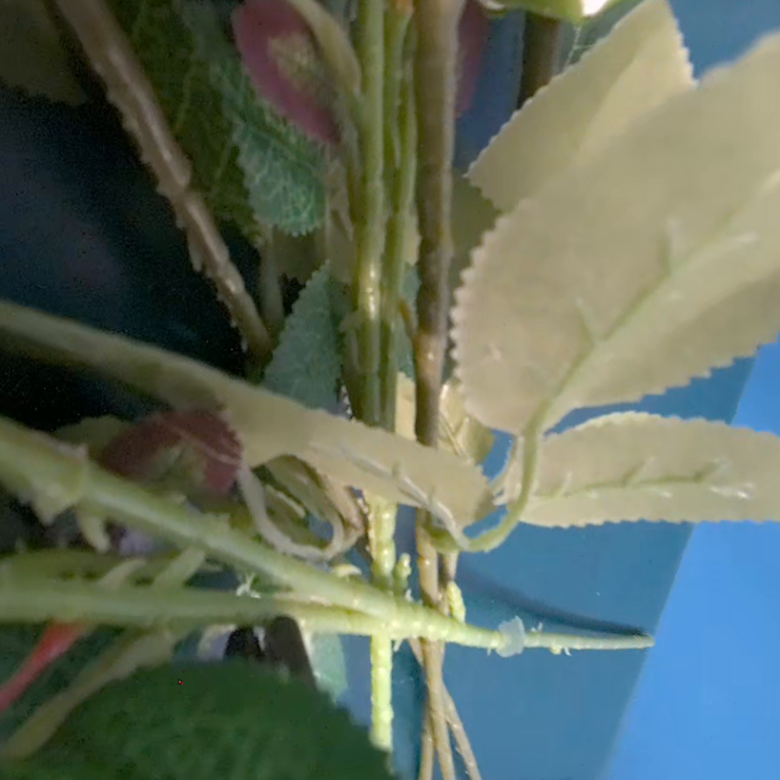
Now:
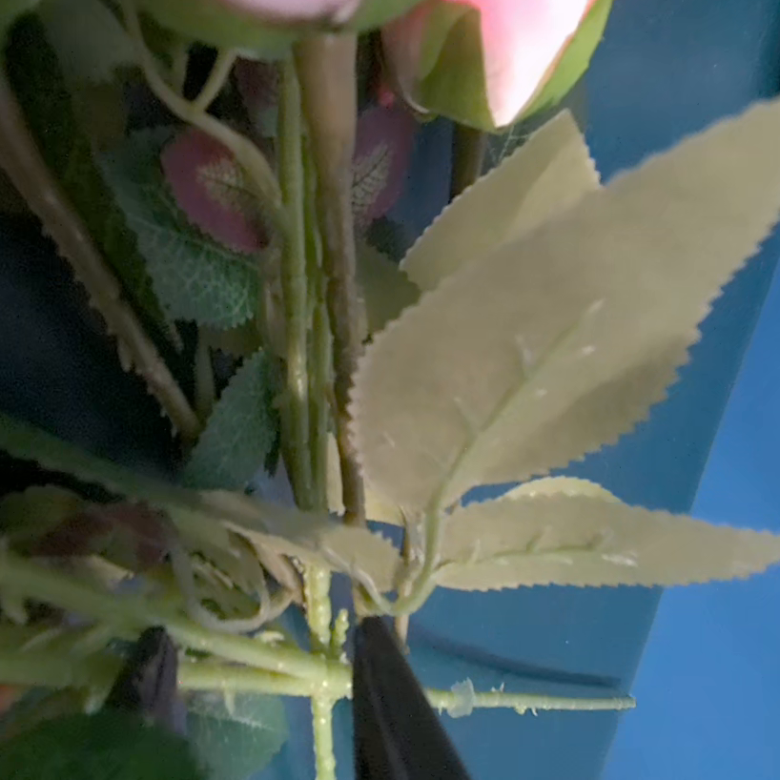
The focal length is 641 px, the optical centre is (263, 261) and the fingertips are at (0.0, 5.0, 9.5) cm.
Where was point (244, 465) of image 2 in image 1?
[316, 388]
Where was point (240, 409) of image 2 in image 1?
[310, 327]
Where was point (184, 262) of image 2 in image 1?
[252, 155]
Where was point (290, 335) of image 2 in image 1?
[363, 246]
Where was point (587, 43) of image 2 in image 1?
out of view
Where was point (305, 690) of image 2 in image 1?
[373, 630]
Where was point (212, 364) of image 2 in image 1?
[278, 277]
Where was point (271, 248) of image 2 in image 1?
[341, 145]
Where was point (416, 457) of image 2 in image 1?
[521, 371]
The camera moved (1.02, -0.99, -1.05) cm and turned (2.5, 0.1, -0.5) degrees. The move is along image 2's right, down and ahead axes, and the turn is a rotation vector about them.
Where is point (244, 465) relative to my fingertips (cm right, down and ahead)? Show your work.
Same point in image 1: (316, 388)
Lens distortion: small
Corrected for the turn = (316, 388) rotated by (-2.5, -0.1, 0.5) degrees = (314, 418)
Shift in x = 314 - 244 = 70 px
Pixels from centre = 314 - 263 = 51 px
Depth = (focal length * move right - pixels from centre * move ahead) / shift = (641 * 1.02 - 51 * (-1.05)) / 70 = (653.82 - (-53.55)) / 70 = 707.37 / 70 = 10.1 cm
Right of the camera: about -0.3 cm
Down from the camera: about 3.0 cm
From the fingertips = (right, down, depth) - fingertips = (-0.3, 3.0, 10.1) - (0.0, 5.0, 9.5) = (-0.3, -2.0, 0.6) cm
Between the fingers? maybe
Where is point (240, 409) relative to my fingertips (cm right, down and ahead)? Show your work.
Same point in image 1: (310, 327)
Lens distortion: small
Corrected for the turn = (310, 327) rotated by (-2.5, -0.1, 0.5) degrees = (308, 356)
Shift in x = 308 - 240 = 68 px
Pixels from centre = 308 - 263 = 45 px
Depth = (focal length * move right - pixels from centre * move ahead) / shift = (641 * 1.02 - 45 * (-1.05)) / 68 = (653.82 - (-47.25)) / 68 = 701.07 / 68 = 10.3 cm
Right of the camera: about -0.4 cm
Down from the camera: about 2.2 cm
From the fingertips = (right, down, depth) - fingertips = (-0.4, 2.2, 10.3) - (0.0, 5.0, 9.5) = (-0.4, -2.8, 0.8) cm
Between the fingers? no
